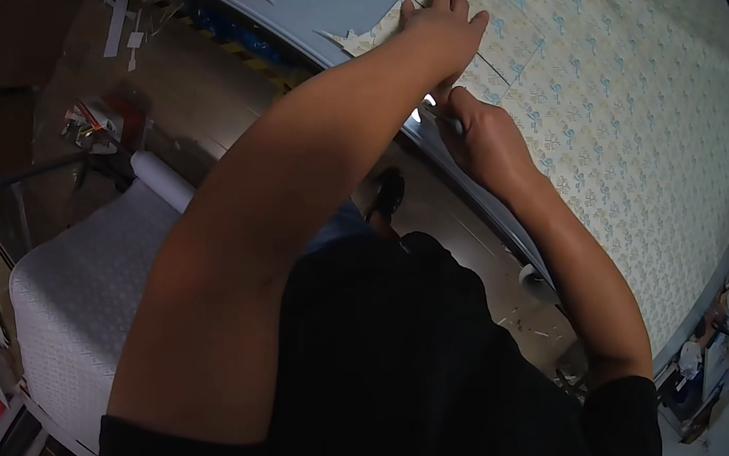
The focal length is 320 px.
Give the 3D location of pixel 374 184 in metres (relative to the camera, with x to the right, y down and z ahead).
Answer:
(0.041, -0.177, 1.291)

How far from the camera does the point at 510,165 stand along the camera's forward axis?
0.936ft

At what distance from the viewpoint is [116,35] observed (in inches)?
39.28

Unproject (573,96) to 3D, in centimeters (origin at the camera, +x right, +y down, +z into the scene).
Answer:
(31.2, -20.1, 37.3)

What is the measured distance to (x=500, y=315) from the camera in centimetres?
150.3

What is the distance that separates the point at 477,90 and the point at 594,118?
0.690 ft

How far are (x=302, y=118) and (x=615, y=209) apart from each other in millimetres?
534

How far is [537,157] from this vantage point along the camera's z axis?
403 millimetres

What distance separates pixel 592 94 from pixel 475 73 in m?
0.207

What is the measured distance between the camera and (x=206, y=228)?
5.42 inches

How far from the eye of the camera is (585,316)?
26.9 centimetres

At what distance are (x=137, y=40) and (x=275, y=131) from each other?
1543 millimetres

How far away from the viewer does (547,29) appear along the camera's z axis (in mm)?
342

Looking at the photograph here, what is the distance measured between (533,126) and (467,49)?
0.567ft

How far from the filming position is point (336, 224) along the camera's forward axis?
0.623 metres

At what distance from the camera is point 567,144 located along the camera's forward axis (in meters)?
0.396

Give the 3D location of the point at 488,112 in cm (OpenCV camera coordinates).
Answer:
(11.9, -11.2, 27.7)
